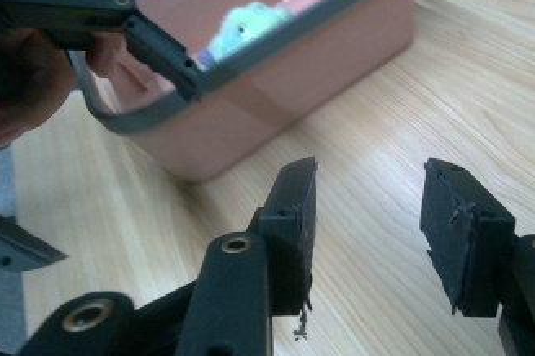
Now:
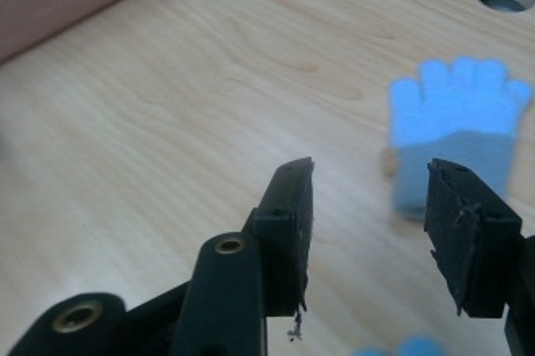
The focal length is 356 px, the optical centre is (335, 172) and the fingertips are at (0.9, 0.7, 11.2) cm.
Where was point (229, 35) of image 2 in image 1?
[488, 133]
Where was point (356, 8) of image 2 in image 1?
out of view
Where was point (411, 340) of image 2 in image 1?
out of view
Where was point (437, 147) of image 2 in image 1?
out of view
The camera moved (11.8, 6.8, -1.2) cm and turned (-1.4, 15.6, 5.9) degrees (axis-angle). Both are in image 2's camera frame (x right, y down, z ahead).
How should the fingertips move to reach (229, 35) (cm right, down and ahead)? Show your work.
Match in image 1: (488, 133)
Lens distortion: small
Without the rotation = (488, 133) rotated by (1.4, -15.6, -5.9) degrees = (379, 118)
Disparity in x = 379 − 229 = 150 px
Pixels from centre = 379 − 335 = 44 px
Depth = (focal length × move right − pixels from centre × move ahead) ÷ disparity = (356 × 11.8 − 44 × (-1.2)) ÷ 150 = (4200.8 − (-52.8)) ÷ 150 = 4253.6 ÷ 150 = 28.4 cm
Right of the camera = (x − centre x) × depth ÷ focal length = (229 − 335) × 28.4 ÷ 356 = -8.5 cm
Down from the camera = (y − centre y) × depth ÷ focal length = (35 − 172) × 28.4 ÷ 356 = -10.9 cm
Offset = (right, down, depth) − fingertips = (-8.5, -10.9, 28.4) − (0.9, 0.7, 11.2) = (-9.4, -11.6, 17.2) cm
Would closing now pinch that exact spot? no
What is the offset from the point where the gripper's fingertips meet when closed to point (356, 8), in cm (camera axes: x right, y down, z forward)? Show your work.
Match in image 1: out of view, so can't triangulate
Depth by eye ≈ 29.3 cm
Right of the camera = (x − centre x) × depth ÷ focal length = (356 − 335) × 29.3 ÷ 356 = 1.7 cm
Down from the camera = (y − centre y) × depth ÷ focal length = (8 − 172) × 29.3 ÷ 356 = -13.5 cm
Offset = (right, down, depth) − fingertips = (1.7, -13.5, 29.3) − (0.9, 0.7, 11.2) = (0.8, -14.2, 18.1) cm
Would closing now pinch that exact spot? no
